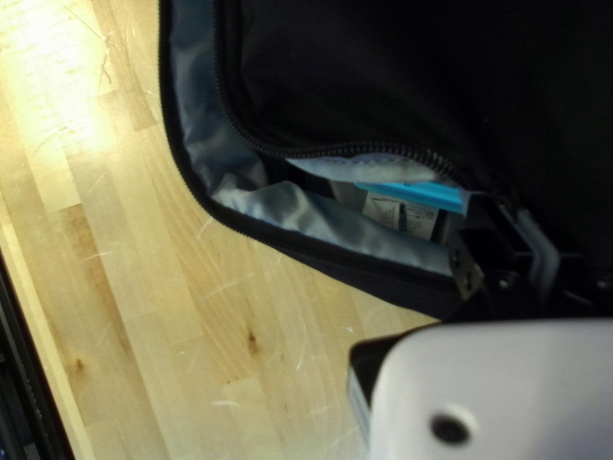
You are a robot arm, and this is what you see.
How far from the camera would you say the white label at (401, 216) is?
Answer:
30.6cm
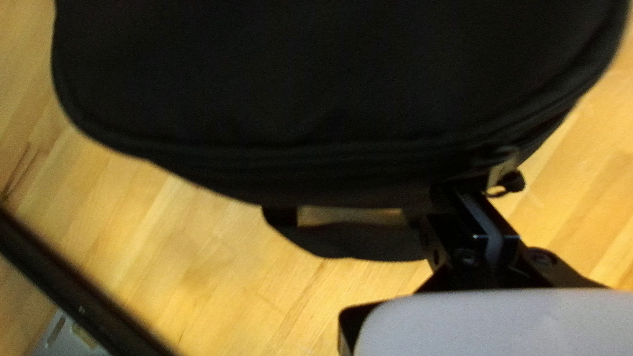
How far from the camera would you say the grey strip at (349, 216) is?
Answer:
25.9cm
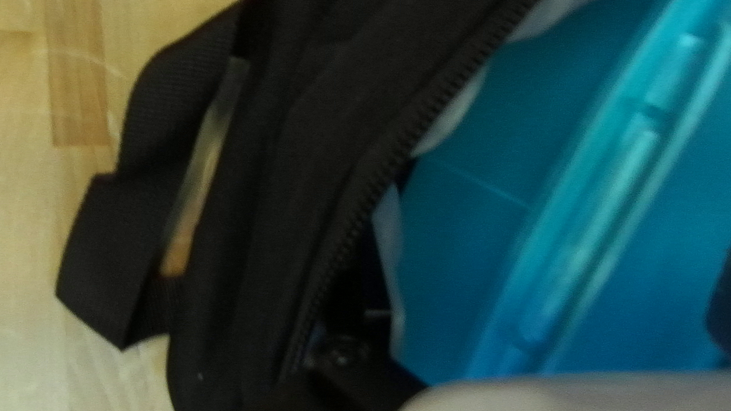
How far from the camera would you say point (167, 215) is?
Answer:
18.9cm
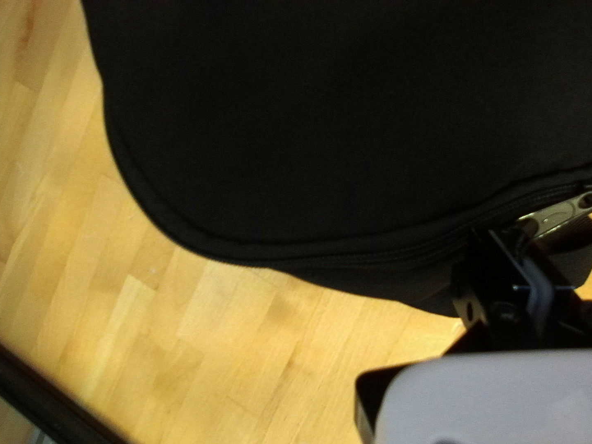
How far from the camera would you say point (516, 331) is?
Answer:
10.4cm
